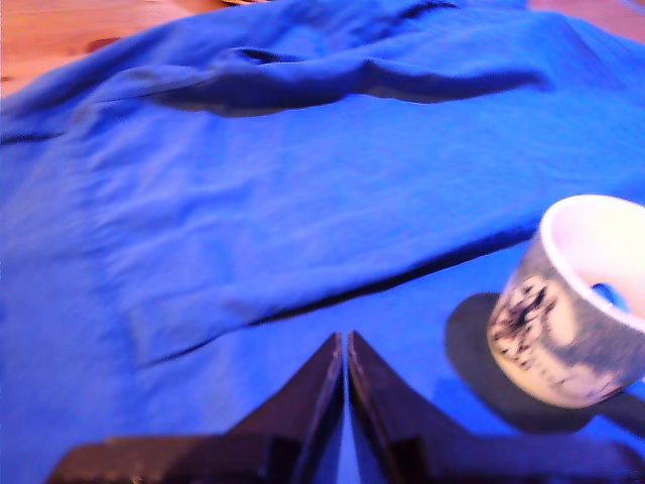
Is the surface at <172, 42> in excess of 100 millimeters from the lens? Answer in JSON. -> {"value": true}
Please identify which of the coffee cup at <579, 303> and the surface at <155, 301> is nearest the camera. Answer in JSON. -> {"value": "coffee cup at <579, 303>"}
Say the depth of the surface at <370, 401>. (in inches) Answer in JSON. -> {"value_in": 3.5}
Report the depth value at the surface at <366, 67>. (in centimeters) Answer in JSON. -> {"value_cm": 38.6}
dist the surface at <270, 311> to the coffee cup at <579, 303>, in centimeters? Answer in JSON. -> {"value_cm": 14.4}
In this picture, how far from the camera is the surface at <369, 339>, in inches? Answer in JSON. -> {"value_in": 9.7}
